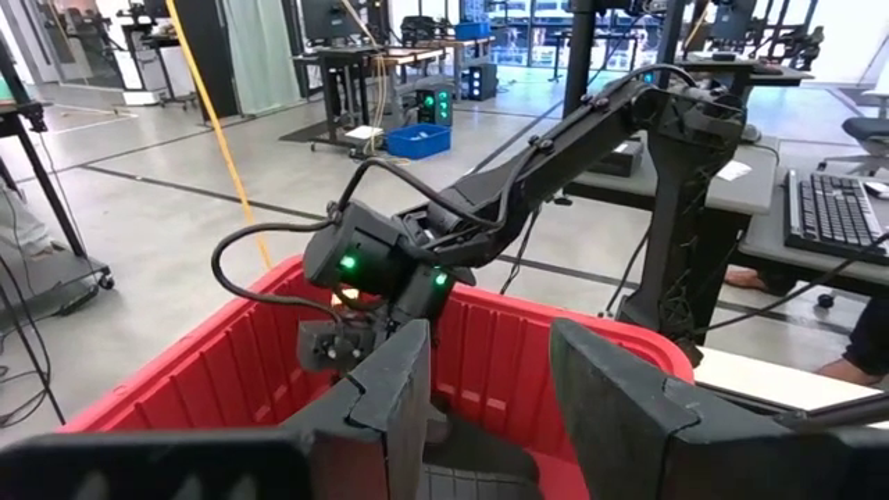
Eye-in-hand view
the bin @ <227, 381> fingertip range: 16.4 in
